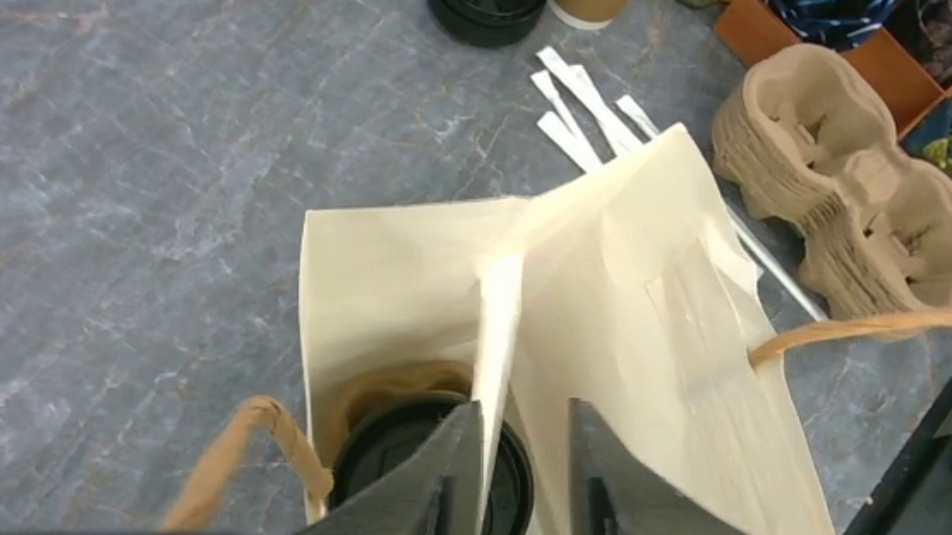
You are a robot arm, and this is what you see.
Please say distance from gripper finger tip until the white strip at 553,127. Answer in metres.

0.392 m.

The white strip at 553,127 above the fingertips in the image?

Yes.

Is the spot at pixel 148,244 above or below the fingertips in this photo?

Above.

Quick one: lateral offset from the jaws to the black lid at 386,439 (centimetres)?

5.9 cm to the left.

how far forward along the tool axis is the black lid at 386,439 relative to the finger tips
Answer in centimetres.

6.5 cm.

